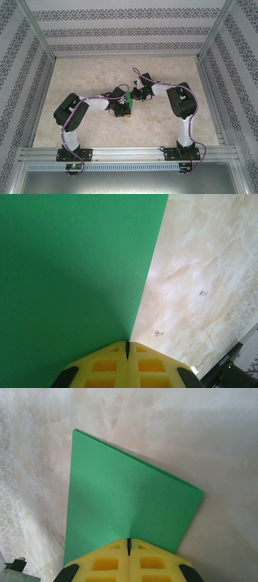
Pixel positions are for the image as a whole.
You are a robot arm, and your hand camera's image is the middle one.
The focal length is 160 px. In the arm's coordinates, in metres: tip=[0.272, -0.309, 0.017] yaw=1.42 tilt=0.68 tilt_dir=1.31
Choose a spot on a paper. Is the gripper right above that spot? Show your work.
Paper: at (72, 266)
Spot straight below the gripper: (123, 346)
Offset right in the image: about -0.023 m
Offset up in the image: about 0.055 m
Image right, in the arm's axes = (cos(yaw), sin(yaw)) = (cos(1.42), sin(1.42)) = (0.150, 0.989)
Image up, in the arm's axes = (-sin(yaw), cos(yaw)) = (-0.989, 0.150)
Move = offset right * image right + offset up * image up = -0.023 * (0.150, 0.989) + 0.055 * (-0.989, 0.150) = (-0.058, -0.014) m
Target = tip + move = (0.272, -0.309) + (-0.058, -0.014) = (0.214, -0.323) m
Length of the move = sqrt((-0.058)^2 + (-0.014)^2) = 0.060 m
Lined up (within 0.02 m)? 0.060 >= 0.02, so no
